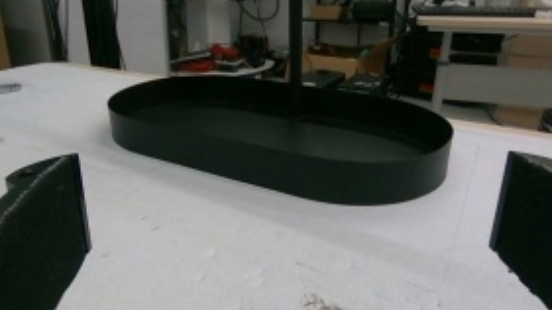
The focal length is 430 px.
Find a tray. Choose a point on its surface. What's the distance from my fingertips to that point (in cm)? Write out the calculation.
Where the fingertips would meet: at (277, 177), depth ≈ 11.2 cm
Tray: at (279, 167), depth ≈ 27.7 cm
Ahead = object depth - fingertip depth = 27.7 - 11.2 = 16.5 cm
Right of the fingertips ≈ 1.5 cm
Down from the fingertips ≈ 0.4 cm
Distance = √(ahead² + right² + down²) = √(16.5² + 1.5² + 0.4²) = 16.6 cm
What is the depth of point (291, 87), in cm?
41.2
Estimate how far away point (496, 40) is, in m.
2.264
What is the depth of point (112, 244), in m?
0.234
